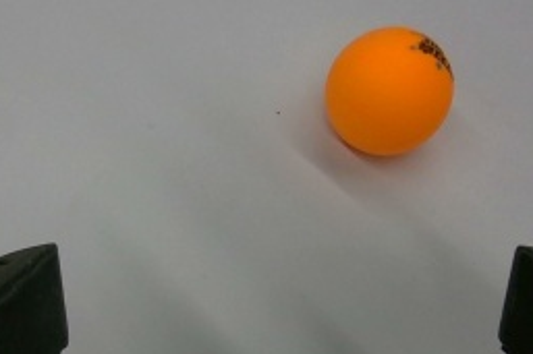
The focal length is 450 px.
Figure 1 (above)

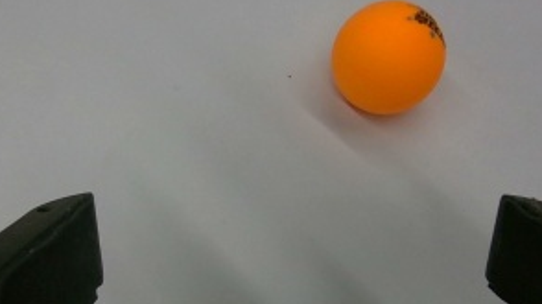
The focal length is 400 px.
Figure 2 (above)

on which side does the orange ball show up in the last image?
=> right
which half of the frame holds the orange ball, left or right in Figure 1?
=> right
